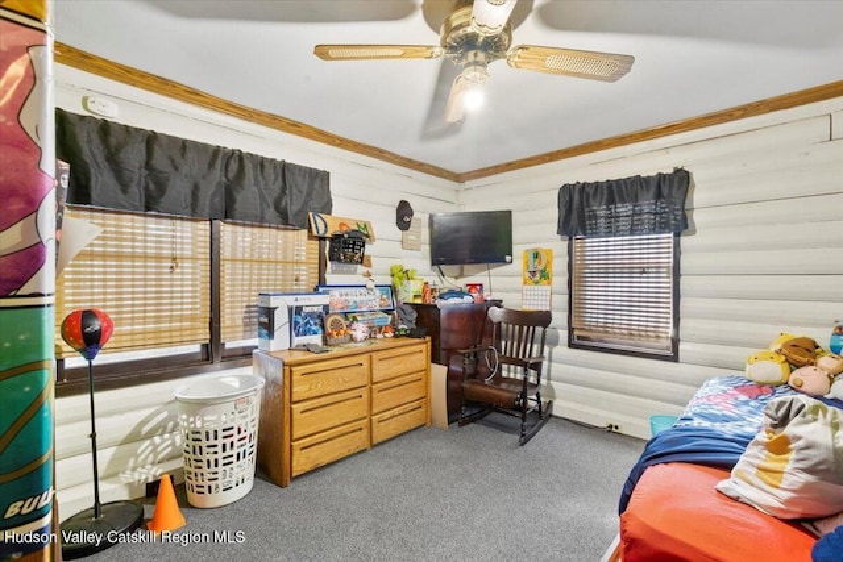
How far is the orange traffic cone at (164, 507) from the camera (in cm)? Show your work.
Edge pixels: (166, 473), (166, 532)
Actual span ≈ 30.9 cm
Span in the image = 532 − 473 = 59 px
Focal length ≈ 370 px
Depth = focal length × actual span / span in the image = 370 × 30.9 / 59 = 193.8 cm
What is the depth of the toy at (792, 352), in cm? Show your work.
Edge pixels: (780, 334), (815, 363)
Actual span ≈ 27.3 cm
Span in the image = √((815 − 780)² + (363 − 334)²) = 45 px
Depth = focal length × actual span / span in the image = 370 × 27.3 / 45 = 224.5 cm
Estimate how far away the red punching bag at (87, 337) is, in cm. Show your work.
Edge pixels: (103, 311), (73, 349)
Actual span ≈ 23.3 cm
Span in the image = √((103 − 73)² + (349 − 311)²) = 48 px
Depth = focal length × actual span / span in the image = 370 × 23.3 / 48 = 179.6 cm
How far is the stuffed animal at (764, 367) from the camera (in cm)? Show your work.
Edge pixels: (744, 368), (790, 367)
Actual span ≈ 27.8 cm
Span in the image = √((790 − 744)² + (368 − 367)²) = 46 px
Depth = focal length × actual span / span in the image = 370 × 27.8 / 46 = 223.6 cm
